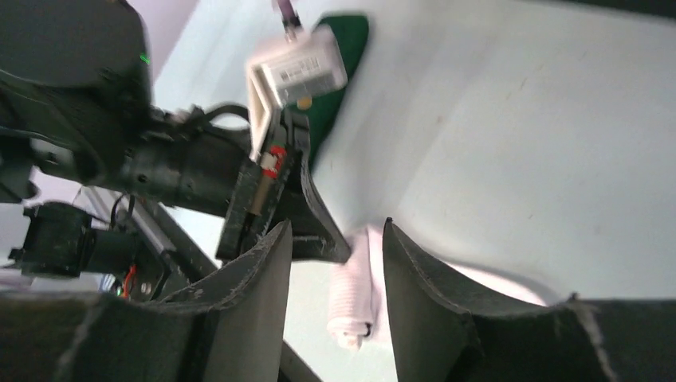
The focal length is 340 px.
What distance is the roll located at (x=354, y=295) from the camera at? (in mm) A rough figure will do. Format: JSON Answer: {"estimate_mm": 272}
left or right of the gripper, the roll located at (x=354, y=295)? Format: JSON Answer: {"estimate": "right"}
